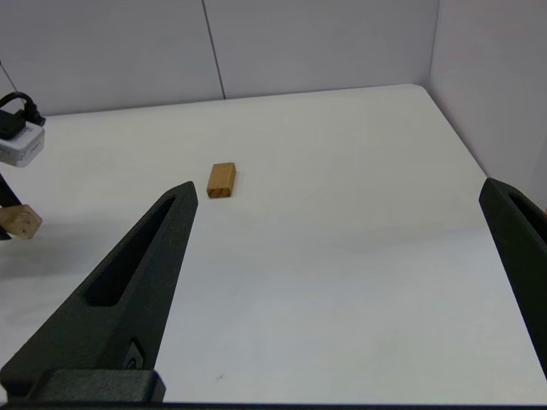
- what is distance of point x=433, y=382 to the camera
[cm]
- 25.0 cm
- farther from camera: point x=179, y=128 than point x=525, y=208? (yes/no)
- yes
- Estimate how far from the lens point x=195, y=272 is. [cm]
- 36.8 cm
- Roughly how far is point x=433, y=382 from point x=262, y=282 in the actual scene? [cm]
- 16.5 cm
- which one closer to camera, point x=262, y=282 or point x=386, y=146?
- point x=262, y=282
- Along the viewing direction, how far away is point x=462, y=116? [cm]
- 51.1 cm
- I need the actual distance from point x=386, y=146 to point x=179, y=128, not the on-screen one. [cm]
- 34.7 cm
